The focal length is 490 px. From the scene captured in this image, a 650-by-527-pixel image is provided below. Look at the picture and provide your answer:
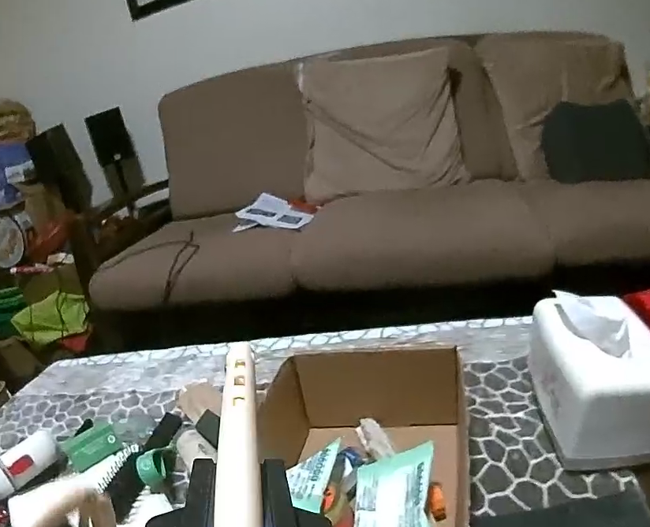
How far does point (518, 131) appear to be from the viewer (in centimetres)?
144.4

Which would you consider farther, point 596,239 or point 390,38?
point 390,38

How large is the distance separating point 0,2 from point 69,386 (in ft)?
7.097

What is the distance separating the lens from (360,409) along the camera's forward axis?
464mm

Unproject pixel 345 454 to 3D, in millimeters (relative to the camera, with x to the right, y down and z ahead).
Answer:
(21, 161, 394)

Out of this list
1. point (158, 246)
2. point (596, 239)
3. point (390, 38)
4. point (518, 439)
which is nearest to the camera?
point (518, 439)

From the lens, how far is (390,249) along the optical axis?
110.7 centimetres

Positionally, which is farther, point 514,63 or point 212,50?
point 212,50

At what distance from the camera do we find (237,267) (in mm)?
1172

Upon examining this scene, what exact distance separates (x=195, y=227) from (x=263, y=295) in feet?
1.623

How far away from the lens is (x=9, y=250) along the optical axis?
5.390 feet

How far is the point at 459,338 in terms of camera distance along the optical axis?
0.613 m

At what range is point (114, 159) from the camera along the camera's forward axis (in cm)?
182.2

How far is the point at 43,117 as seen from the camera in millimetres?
1894

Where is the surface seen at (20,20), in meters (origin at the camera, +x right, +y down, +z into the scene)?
(-1.321, -1.228, 1.762)

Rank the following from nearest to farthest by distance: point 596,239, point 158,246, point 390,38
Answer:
point 596,239
point 158,246
point 390,38

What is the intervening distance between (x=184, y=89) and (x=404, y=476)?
170.8 cm

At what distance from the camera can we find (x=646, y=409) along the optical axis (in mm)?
323

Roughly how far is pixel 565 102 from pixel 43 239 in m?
1.848

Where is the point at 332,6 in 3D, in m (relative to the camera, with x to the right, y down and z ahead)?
(0.069, -0.976, 1.669)

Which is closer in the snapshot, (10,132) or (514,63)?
(514,63)

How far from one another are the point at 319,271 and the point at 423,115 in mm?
665

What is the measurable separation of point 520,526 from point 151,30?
80.04 inches
